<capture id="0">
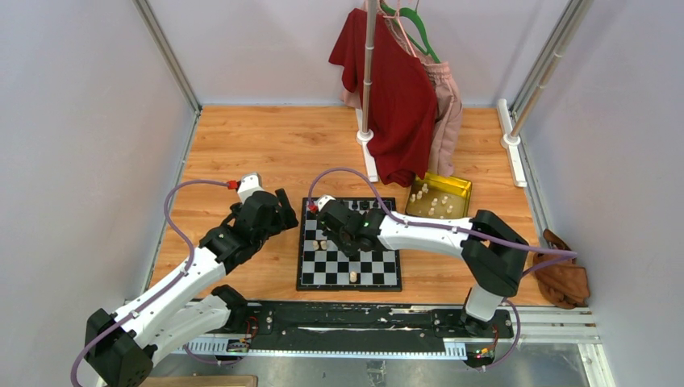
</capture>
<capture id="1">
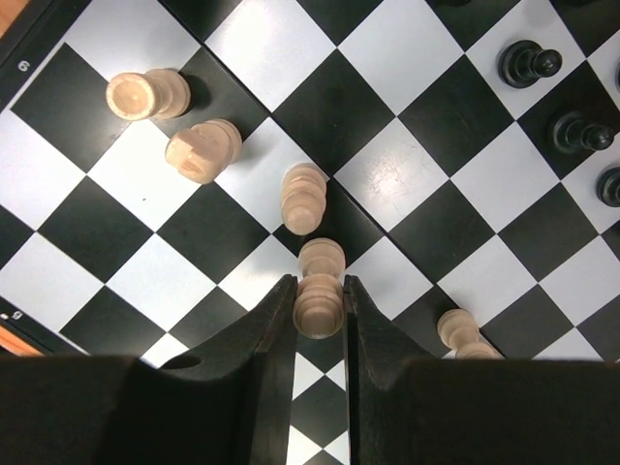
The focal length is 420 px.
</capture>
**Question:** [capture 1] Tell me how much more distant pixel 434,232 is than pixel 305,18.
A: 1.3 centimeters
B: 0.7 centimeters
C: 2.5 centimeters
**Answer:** C

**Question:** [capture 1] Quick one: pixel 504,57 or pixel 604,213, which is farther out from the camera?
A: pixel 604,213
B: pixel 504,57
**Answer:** A

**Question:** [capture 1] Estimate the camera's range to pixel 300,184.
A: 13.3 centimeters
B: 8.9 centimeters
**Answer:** A

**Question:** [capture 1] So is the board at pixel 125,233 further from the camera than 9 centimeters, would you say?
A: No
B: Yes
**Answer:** B

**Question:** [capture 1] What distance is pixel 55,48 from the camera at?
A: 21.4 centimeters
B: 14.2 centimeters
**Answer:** B

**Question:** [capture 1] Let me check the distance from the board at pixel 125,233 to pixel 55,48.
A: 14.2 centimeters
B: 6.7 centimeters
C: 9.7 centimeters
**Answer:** B

